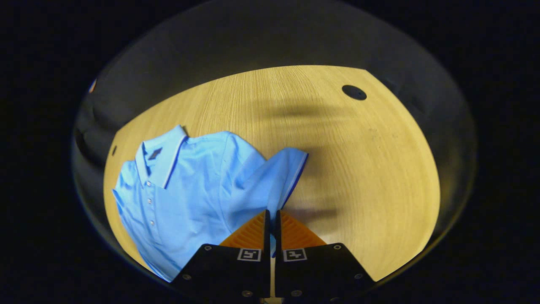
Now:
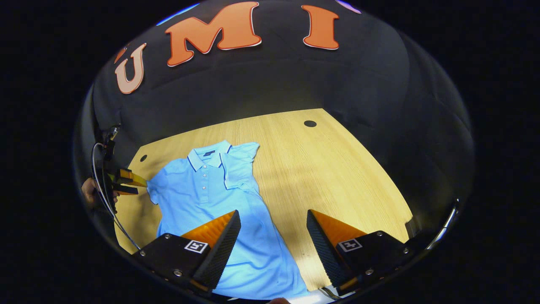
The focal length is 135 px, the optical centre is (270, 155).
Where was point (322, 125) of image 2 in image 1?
[375, 98]
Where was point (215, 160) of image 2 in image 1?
[158, 172]
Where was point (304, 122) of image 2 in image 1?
[343, 88]
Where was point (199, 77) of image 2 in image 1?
out of view
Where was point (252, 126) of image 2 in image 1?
[235, 87]
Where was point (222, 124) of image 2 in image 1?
[190, 88]
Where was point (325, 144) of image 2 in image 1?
[387, 153]
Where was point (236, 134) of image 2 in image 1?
[203, 106]
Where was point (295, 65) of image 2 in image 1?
out of view
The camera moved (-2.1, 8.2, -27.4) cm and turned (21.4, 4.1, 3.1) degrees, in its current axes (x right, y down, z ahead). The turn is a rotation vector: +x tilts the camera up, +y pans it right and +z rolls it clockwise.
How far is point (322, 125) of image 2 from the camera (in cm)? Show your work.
Match in image 1: (375, 98)
Lens distortion: too large to triangulate
Depth by eye ~ 51.0 cm
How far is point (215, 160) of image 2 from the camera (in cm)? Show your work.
Match in image 1: (158, 172)
Lens distortion: too large to triangulate
Depth by eye ~ 40.8 cm
